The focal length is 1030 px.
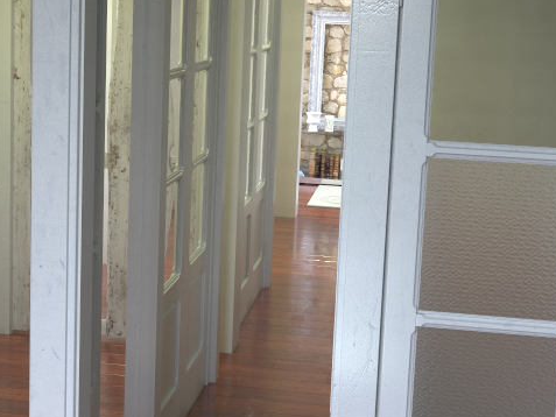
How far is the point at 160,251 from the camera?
395cm

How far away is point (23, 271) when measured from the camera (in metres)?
5.82

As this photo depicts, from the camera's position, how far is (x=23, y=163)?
18.7 feet

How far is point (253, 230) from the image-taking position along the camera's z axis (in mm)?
6407

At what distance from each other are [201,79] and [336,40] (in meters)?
5.61

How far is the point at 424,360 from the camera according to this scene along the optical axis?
2629 mm

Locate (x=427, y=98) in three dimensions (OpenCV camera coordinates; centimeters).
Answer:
(36, -27, 249)

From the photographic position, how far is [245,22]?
5.37m

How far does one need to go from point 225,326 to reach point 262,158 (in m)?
1.42

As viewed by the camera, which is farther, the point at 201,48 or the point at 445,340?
the point at 201,48

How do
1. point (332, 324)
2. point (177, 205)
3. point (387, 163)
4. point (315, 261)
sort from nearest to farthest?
point (387, 163)
point (177, 205)
point (332, 324)
point (315, 261)

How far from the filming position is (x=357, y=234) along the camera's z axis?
2.56 metres

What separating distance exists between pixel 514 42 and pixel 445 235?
502 millimetres

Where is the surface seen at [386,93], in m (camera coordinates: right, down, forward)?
(0.26, -0.28, 2.48)

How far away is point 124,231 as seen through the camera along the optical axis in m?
5.69

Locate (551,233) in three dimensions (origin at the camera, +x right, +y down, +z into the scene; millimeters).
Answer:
(668, 61, 2517)

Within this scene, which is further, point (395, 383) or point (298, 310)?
point (298, 310)

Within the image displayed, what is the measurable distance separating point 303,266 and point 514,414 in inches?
195

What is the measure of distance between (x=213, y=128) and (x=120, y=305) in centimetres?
135

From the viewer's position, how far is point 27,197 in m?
5.73

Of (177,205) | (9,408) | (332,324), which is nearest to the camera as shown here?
(177,205)

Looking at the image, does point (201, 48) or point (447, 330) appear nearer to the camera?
point (447, 330)

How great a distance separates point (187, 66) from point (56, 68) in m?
1.76
